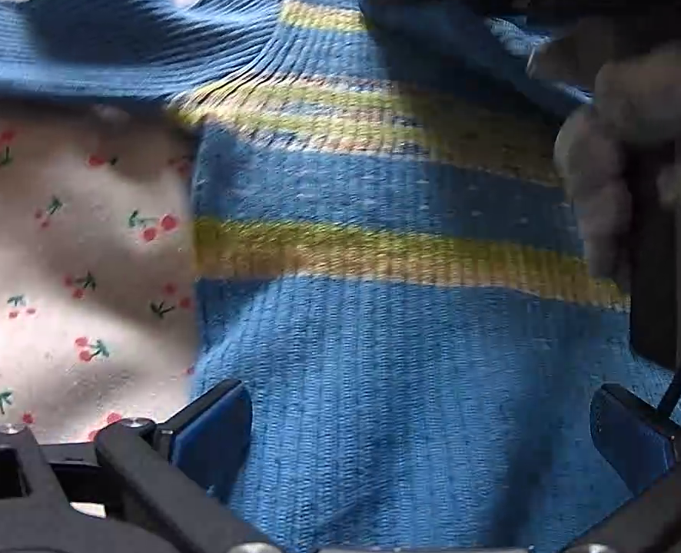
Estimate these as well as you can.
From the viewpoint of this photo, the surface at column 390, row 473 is 15.3 centimeters away.
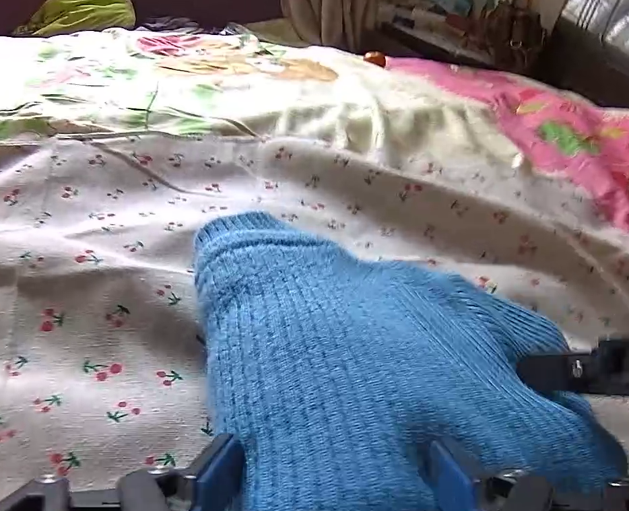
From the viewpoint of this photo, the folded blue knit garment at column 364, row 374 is 17.8 centimeters away.
